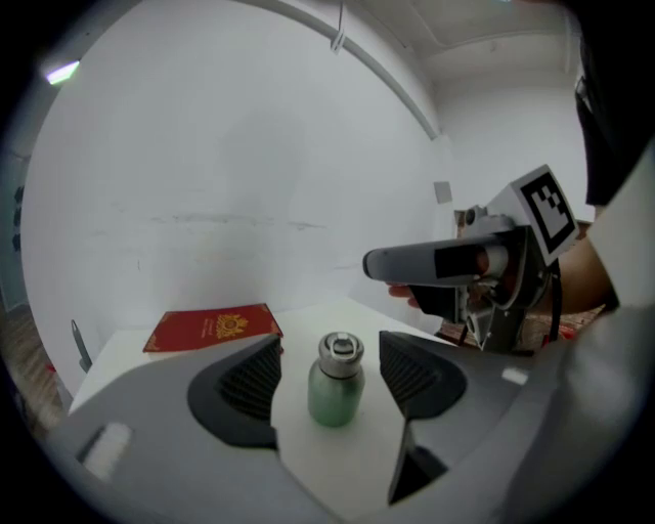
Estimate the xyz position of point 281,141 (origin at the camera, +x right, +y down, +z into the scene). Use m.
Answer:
(-0.142, -0.361, 0.387)

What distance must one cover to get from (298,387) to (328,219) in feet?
1.60

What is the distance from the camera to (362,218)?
64.6cm

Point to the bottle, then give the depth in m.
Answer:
[336, 385], 0.140 m

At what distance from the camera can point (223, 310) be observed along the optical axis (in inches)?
13.62

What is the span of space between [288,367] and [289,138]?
0.61 m

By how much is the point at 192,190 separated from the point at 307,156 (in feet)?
1.16

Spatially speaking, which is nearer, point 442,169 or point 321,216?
point 321,216

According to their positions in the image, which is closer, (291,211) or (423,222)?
(291,211)

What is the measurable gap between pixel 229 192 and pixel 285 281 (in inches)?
11.83

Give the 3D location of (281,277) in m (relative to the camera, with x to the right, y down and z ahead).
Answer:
(-0.146, 0.052, 0.466)

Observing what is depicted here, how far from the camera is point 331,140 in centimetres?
48.7

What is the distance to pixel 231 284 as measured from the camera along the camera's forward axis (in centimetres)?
37.7

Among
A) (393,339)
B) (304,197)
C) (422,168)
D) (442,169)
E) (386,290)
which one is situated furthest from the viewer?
(442,169)

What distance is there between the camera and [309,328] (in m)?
0.41

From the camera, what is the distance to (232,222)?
1.165 ft

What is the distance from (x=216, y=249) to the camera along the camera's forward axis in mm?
341

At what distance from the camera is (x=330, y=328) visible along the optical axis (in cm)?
42.1
